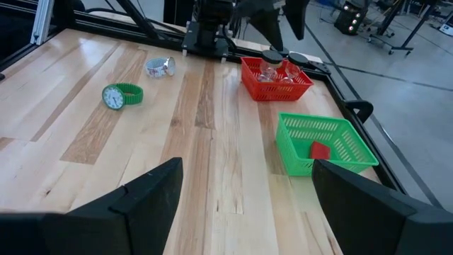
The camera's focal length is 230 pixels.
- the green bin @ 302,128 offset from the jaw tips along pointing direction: 32 centimetres.
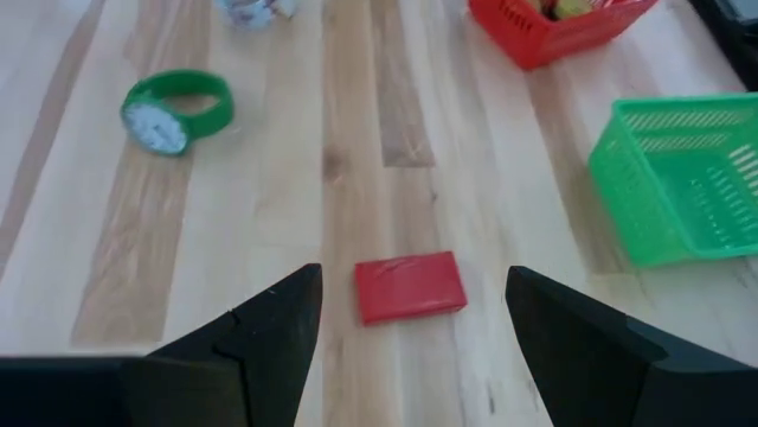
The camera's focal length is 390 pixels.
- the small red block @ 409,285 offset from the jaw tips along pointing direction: 10 centimetres.
